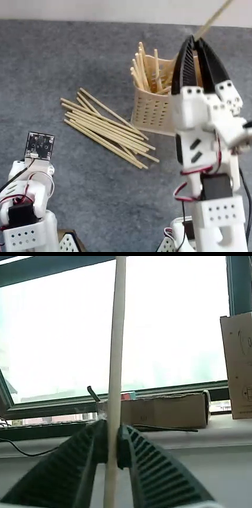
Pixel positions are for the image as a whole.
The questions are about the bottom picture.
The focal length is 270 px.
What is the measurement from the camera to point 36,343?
90.8 centimetres

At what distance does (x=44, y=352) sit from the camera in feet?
3.003

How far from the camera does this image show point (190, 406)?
0.408 metres

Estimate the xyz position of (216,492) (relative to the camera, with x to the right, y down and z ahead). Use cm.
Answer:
(14.5, 17.8, 43.0)

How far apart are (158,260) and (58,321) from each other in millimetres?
368

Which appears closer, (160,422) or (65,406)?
(160,422)

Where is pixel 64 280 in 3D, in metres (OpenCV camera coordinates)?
(-0.191, -0.318, 0.829)

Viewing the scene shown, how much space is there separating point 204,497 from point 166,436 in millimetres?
344

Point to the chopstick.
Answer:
[115, 341]

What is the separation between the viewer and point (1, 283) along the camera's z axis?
33.02 inches

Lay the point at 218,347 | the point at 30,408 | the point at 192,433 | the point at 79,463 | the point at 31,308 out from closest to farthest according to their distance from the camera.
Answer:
the point at 79,463
the point at 192,433
the point at 218,347
the point at 31,308
the point at 30,408

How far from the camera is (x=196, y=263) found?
0.731m

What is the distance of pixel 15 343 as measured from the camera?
922mm

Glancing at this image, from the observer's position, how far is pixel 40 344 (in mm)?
908

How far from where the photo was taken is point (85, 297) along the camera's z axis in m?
0.828

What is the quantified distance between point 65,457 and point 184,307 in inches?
29.22

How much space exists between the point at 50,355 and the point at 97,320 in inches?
8.39

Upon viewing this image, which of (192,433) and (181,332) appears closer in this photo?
(192,433)
